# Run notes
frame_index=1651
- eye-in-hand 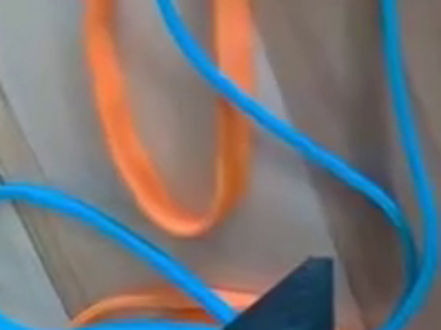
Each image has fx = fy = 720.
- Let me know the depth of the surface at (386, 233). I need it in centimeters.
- 10.9 centimetres
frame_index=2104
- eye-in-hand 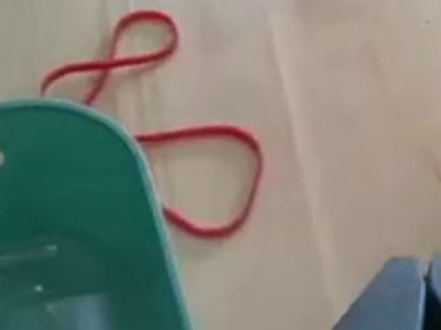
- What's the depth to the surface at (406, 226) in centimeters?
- 25.5 centimetres
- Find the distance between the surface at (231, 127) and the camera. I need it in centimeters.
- 27.6 centimetres
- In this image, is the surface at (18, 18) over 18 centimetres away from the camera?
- yes
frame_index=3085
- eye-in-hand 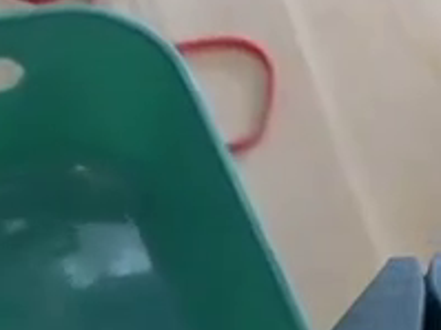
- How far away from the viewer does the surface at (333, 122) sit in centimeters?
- 25.3 centimetres
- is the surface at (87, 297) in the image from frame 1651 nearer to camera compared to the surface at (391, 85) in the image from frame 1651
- no
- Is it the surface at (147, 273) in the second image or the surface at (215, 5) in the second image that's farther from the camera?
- the surface at (215, 5) in the second image
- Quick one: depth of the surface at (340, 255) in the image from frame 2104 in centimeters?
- 24.7 centimetres
